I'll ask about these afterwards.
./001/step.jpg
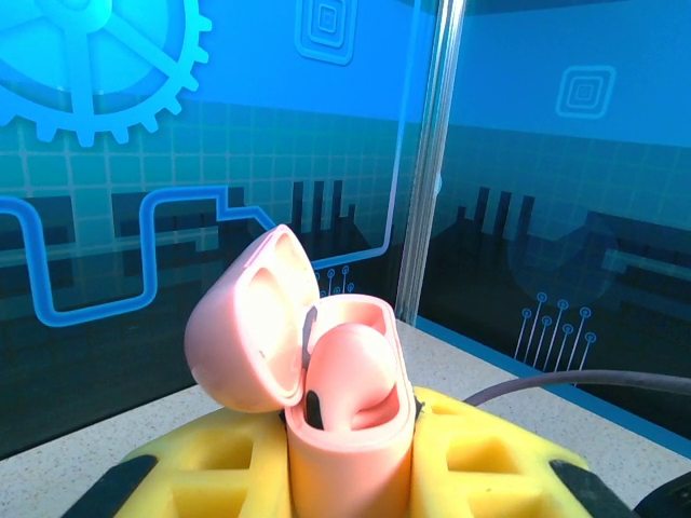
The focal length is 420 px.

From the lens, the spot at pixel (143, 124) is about 482mm away.
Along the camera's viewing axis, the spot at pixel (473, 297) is 848mm out.
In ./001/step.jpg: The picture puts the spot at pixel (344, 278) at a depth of 804mm.
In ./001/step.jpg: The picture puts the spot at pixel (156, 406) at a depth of 573mm.
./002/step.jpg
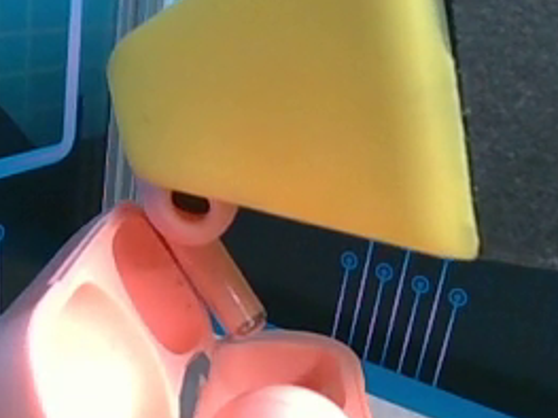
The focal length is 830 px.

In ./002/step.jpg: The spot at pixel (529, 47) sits 70mm from the camera.
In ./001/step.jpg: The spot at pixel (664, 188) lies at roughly 598mm from the camera.
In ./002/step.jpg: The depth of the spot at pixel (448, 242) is 73mm.
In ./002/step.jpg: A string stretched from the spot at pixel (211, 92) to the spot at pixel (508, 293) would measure 695mm.
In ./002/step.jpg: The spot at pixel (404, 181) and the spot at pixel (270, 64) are 16mm apart.
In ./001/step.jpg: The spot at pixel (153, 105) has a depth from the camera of 485mm.
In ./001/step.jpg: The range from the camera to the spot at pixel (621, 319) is 662mm.
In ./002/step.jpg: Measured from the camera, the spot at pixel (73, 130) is 807mm away.
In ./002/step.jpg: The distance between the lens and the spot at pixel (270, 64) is 76mm.
